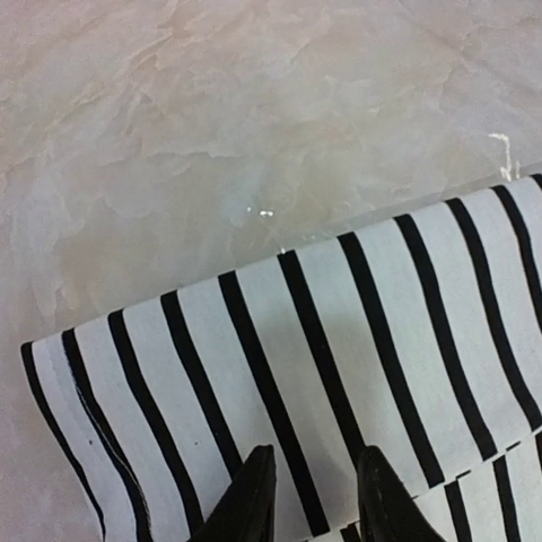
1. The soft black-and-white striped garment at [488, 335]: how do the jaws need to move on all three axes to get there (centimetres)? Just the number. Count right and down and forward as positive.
5.7, -1.6, 3.4
